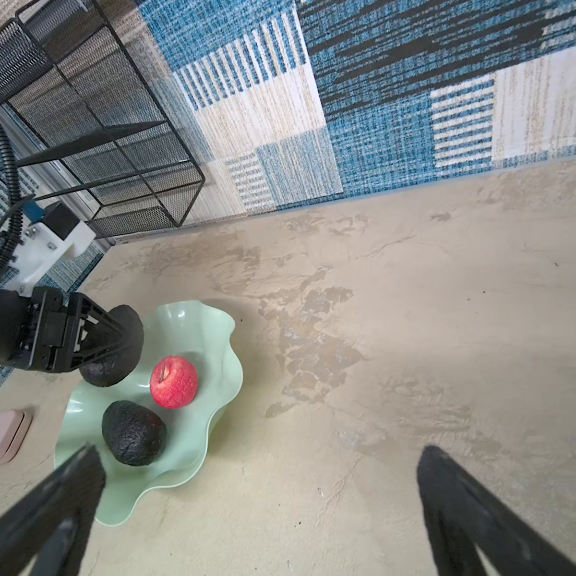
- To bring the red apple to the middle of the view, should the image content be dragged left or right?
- Right.
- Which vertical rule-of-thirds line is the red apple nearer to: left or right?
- Left.
